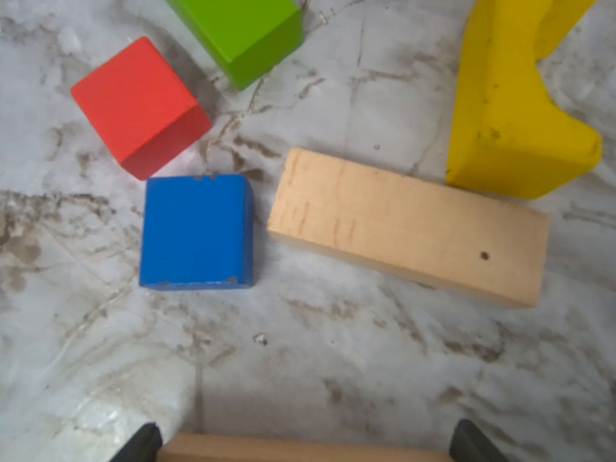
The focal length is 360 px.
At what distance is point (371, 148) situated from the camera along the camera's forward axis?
0.396 feet

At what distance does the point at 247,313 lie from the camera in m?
0.110

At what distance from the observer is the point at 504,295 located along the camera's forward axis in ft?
0.312

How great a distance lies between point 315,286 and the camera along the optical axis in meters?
0.112

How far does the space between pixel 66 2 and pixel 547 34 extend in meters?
0.170

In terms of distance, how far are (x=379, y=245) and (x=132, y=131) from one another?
0.080 metres

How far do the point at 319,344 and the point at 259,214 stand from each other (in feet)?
0.140

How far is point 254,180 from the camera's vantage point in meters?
0.120

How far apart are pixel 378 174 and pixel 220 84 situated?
0.066 m

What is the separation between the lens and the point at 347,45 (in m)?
0.129

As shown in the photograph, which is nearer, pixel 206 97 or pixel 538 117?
pixel 538 117

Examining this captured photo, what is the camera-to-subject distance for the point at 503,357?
0.105 metres

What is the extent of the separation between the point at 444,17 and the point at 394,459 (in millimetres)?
134

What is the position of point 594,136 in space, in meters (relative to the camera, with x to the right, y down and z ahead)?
(0.070, -0.021, 0.089)

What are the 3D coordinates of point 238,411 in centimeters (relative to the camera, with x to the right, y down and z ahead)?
(-2.0, 4.9, 10.5)

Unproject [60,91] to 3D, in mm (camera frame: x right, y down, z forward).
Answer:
(-89, -47, 130)

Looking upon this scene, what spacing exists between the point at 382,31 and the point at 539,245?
0.086m

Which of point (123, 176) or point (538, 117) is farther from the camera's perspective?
point (123, 176)

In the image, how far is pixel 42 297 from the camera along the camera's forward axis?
0.114m

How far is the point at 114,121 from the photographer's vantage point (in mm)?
109
